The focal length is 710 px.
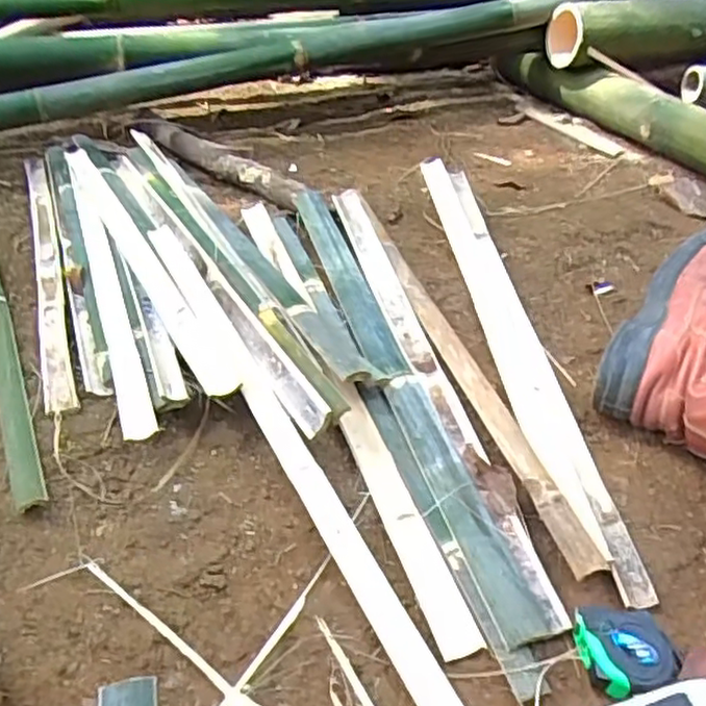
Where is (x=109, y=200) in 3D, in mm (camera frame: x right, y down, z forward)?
(-387, -243, 1127)

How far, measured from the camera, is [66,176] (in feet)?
4.16

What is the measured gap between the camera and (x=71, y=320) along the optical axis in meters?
0.92

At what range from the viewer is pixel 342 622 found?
59.3cm

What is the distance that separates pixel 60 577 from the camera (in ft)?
2.03

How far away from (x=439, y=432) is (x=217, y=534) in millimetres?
245

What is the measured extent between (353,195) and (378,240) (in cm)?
13.7

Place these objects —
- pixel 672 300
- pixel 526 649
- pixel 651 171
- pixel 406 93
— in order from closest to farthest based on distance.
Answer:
1. pixel 526 649
2. pixel 672 300
3. pixel 651 171
4. pixel 406 93

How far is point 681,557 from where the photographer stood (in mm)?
672

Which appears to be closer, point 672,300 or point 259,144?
point 672,300

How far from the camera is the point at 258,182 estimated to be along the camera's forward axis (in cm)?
124.2

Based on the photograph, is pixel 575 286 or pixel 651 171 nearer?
pixel 575 286

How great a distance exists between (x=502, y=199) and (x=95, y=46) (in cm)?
87.2

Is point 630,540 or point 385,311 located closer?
point 630,540

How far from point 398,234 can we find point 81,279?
48.0cm

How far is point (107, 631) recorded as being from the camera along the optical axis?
584mm

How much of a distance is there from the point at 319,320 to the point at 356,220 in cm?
28.7

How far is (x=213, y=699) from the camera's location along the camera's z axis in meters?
0.55

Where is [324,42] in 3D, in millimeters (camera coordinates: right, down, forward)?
(-61, -658, 1498)

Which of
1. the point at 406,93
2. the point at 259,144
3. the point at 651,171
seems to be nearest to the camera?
the point at 651,171

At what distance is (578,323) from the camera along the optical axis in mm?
933

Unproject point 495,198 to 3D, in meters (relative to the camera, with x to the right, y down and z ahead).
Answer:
(0.246, -0.268, 1.228)

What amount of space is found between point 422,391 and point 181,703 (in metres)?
0.39
